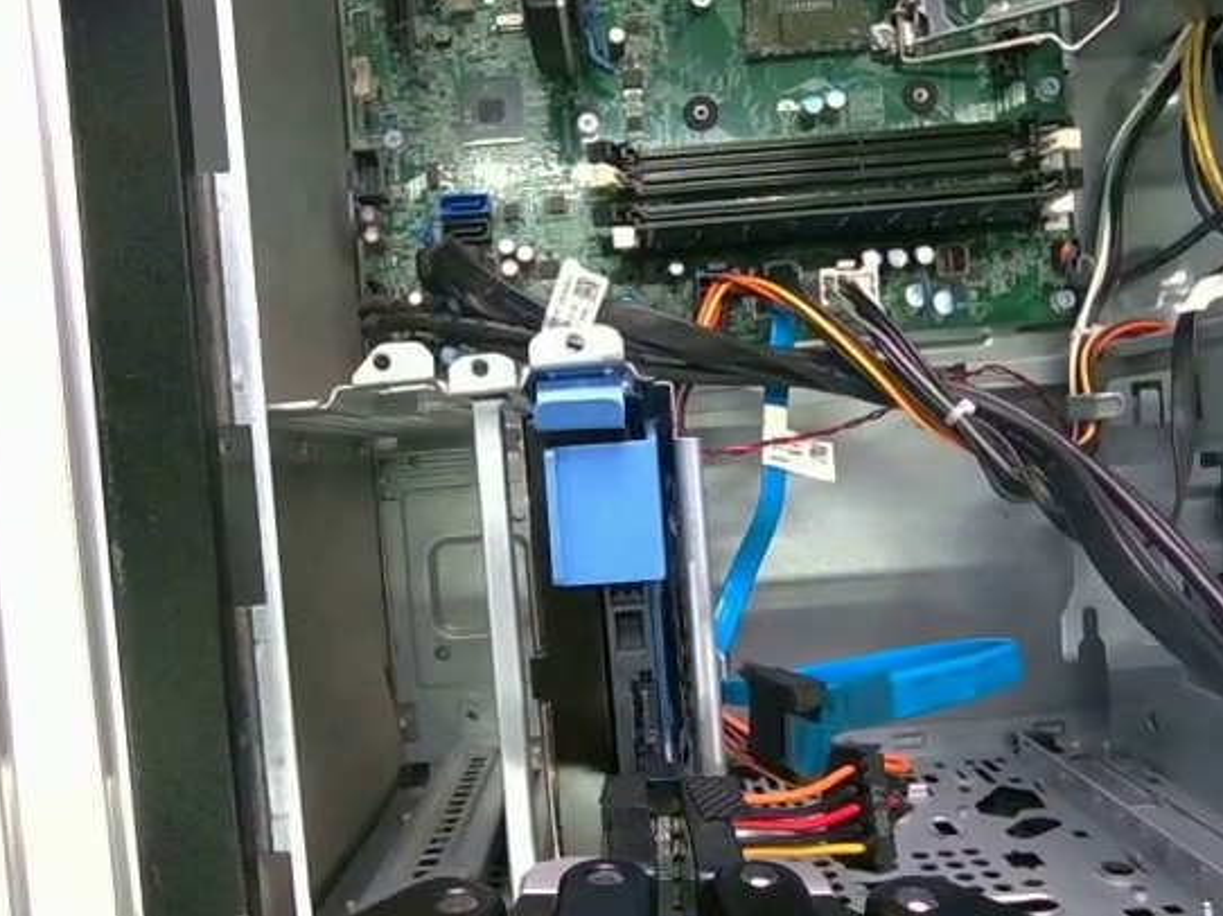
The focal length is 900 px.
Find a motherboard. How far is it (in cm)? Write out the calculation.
Position in the image: (666, 104)
Edges: (350, 127), (1070, 127)
Size in the image = 1070 - 350 = 720 px
Real size ≈ 23.9 cm
Depth = focal length · real size / size in the image = 900 · 23.9 / 720 = 29.9 cm
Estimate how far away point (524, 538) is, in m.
0.174
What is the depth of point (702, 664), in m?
0.178
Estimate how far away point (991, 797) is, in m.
0.280
